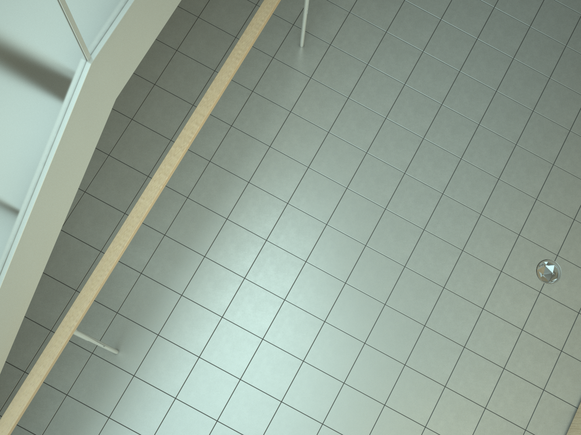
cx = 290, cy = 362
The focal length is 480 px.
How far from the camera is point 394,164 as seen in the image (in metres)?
3.60

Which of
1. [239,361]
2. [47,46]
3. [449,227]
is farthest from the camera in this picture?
[449,227]

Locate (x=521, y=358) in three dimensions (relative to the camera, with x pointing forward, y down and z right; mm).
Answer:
(3471, -20, 1665)

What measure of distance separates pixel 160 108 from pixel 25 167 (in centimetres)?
210

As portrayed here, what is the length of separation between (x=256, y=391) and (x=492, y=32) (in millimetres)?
3373

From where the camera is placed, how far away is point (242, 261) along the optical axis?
3431mm

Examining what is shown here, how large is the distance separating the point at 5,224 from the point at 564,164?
3811 mm

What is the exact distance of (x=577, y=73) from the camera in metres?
3.80

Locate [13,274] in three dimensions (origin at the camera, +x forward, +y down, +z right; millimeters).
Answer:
(1998, -362, -1147)

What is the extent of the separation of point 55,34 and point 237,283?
6.34 feet

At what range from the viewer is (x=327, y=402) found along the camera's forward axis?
11.0 feet

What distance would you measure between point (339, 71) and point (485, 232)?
1.65 metres

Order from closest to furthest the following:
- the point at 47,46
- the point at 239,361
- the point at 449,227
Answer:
the point at 47,46 → the point at 239,361 → the point at 449,227

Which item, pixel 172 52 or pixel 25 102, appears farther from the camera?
pixel 172 52

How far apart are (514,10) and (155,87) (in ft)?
9.50

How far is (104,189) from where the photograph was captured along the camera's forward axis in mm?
3434

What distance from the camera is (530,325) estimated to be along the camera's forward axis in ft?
11.5

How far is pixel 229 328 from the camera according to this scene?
337cm

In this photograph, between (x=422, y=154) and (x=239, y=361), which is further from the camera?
(x=422, y=154)

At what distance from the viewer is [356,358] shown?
340cm

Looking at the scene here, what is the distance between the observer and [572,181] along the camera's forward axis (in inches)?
145

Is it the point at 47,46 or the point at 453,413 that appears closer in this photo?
the point at 47,46

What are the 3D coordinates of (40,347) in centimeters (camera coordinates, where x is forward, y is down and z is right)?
(327, -10, -169)
